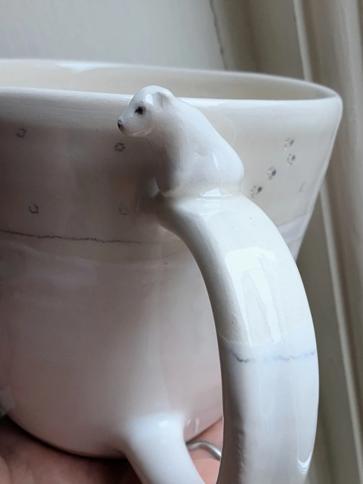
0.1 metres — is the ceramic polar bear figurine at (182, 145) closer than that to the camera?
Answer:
No.
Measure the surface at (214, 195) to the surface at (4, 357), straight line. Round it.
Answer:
Approximately 0.08 metres.
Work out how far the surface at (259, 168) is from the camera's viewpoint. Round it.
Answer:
Approximately 0.18 metres.
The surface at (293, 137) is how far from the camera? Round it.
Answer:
Approximately 0.18 metres.
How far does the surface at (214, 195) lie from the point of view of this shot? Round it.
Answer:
Approximately 0.16 metres.
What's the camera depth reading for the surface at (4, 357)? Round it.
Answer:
Approximately 0.20 metres.
